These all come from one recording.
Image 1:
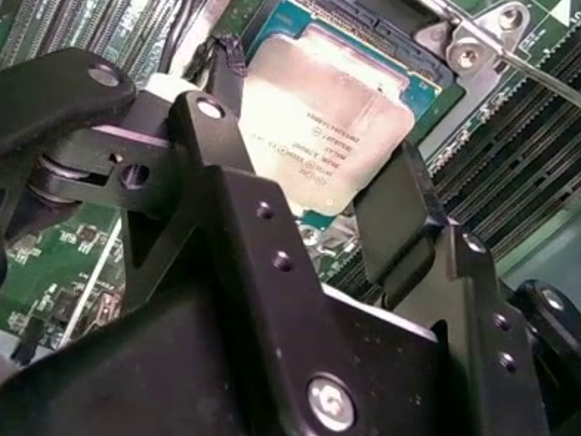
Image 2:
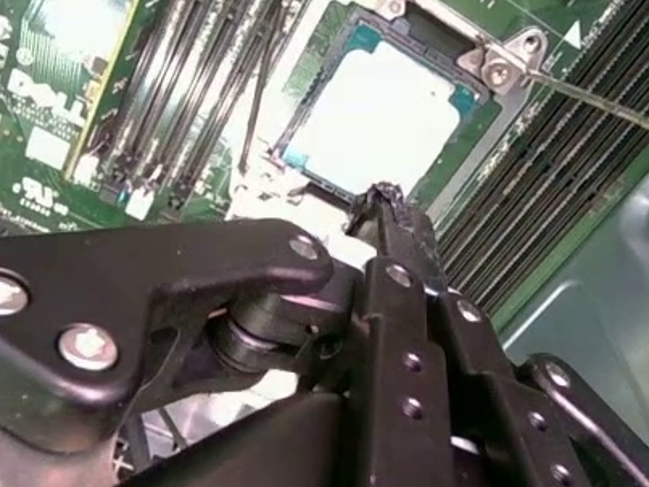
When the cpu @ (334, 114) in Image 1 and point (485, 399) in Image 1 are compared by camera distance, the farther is the cpu @ (334, 114) in Image 1.
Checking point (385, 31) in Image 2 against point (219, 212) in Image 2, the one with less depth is point (385, 31) in Image 2.
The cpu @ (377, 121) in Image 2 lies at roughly 21 cm from the camera.
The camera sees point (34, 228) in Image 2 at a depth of 25 cm.
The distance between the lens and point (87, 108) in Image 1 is 10 cm.
